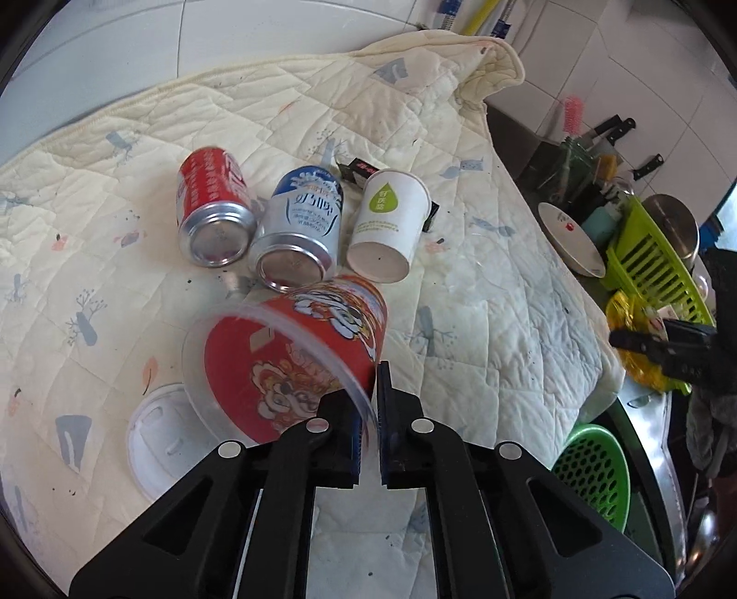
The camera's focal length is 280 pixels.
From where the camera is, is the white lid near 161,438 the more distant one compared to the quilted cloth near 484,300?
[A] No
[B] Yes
A
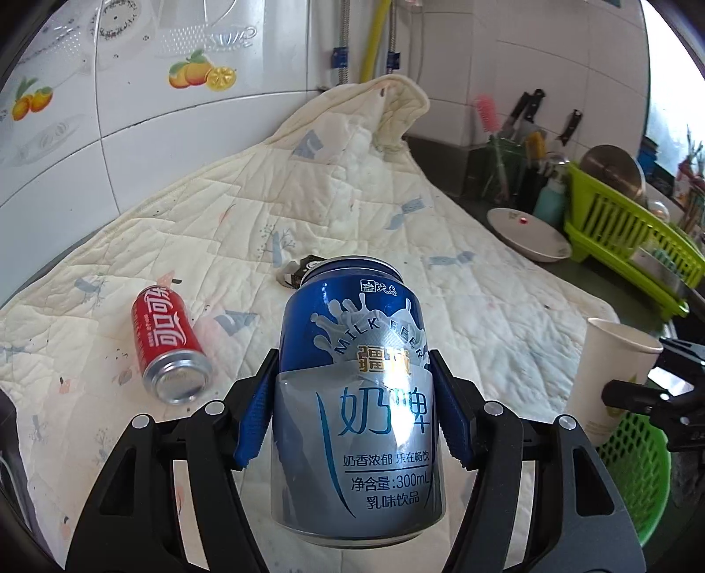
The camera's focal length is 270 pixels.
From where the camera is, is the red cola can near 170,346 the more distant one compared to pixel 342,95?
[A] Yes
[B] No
B
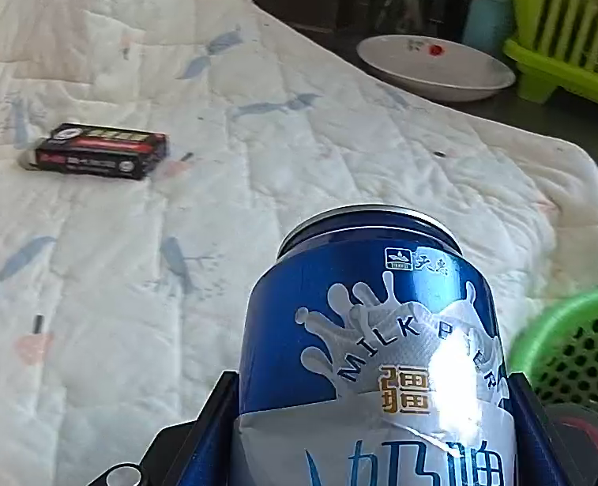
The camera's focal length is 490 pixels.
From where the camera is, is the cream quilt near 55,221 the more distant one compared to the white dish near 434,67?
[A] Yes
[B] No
B
